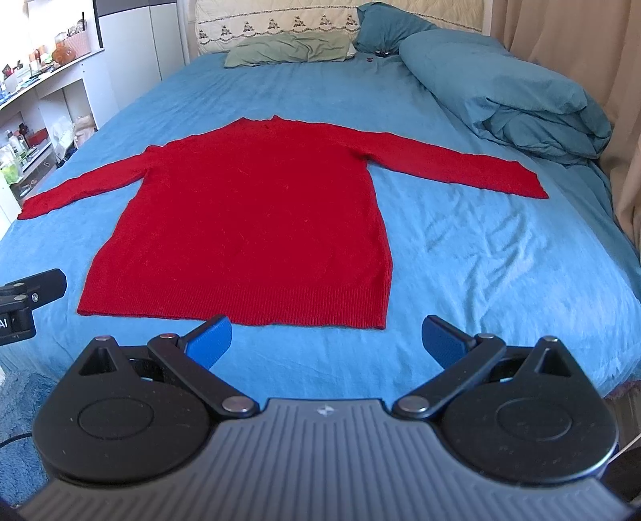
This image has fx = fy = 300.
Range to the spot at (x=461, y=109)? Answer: ~69.8 cm
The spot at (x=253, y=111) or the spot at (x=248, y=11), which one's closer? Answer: the spot at (x=253, y=111)
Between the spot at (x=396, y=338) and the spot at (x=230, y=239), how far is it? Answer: ~26.9 cm
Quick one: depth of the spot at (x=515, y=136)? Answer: ~62.8 cm
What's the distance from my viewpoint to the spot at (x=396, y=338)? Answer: ~32.6 cm
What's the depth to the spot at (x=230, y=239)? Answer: ~42.5 cm
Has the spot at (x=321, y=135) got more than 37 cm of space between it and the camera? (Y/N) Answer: Y
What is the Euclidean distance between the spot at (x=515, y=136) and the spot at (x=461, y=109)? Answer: ~16.9 cm
